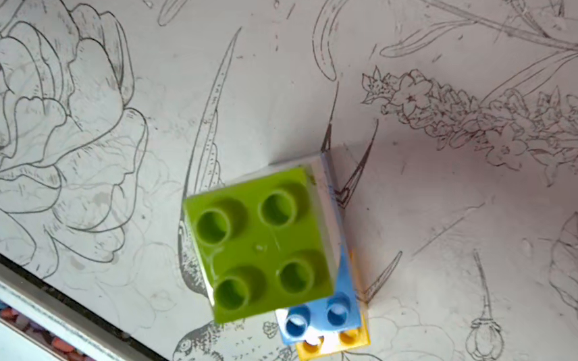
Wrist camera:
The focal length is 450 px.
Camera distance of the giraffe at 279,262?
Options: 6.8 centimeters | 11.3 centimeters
11.3 centimeters

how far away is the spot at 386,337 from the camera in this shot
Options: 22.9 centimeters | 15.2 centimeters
22.9 centimeters

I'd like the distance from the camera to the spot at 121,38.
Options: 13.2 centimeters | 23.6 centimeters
23.6 centimeters

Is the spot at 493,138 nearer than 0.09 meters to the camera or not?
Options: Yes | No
No

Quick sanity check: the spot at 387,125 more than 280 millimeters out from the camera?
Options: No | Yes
No

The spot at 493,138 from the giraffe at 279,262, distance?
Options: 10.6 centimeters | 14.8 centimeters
14.8 centimeters

